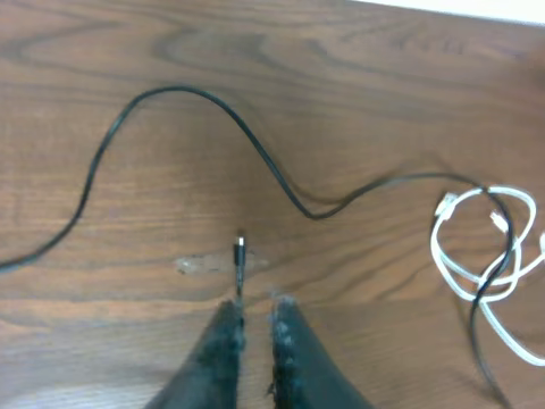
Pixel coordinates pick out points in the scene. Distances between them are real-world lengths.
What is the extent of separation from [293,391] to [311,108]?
36.2cm

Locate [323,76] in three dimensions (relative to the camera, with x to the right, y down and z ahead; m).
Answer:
(0.055, -0.140, 0.408)

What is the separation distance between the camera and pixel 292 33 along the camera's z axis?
16.23 inches

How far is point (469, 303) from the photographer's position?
383 mm

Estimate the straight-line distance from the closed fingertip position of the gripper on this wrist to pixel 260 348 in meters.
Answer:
0.237

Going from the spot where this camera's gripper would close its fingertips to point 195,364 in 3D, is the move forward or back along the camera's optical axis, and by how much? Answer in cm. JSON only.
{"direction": "back", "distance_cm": 3.0}

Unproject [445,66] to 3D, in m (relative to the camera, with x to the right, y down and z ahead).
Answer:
(0.212, -0.170, 0.463)

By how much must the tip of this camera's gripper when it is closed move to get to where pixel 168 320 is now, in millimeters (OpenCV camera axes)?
(-80, 62, 205)

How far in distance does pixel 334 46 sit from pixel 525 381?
0.401 metres

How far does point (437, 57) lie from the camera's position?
0.463 meters

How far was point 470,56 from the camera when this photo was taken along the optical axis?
48.0 cm

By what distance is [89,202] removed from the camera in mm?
306

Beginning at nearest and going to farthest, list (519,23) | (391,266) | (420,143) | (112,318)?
(112,318) → (391,266) → (420,143) → (519,23)

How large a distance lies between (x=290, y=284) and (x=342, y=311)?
0.182 feet

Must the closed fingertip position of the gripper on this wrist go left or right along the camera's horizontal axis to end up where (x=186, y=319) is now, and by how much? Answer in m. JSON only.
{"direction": "left", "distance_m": 0.066}

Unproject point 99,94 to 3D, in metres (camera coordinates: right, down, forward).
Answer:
(-0.162, -0.102, 0.334)

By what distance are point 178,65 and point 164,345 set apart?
0.264 m

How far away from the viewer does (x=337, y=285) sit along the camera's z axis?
0.349 meters

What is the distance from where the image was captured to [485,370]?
14.49 inches

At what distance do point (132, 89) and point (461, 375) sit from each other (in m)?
0.416

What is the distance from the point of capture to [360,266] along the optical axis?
0.361m

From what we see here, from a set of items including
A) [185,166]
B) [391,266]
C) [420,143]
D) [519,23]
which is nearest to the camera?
[185,166]

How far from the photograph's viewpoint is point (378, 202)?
0.385m

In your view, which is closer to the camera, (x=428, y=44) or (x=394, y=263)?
(x=394, y=263)

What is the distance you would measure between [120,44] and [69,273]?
0.731ft

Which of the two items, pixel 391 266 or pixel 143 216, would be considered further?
pixel 391 266

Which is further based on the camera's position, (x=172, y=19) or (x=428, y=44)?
(x=428, y=44)
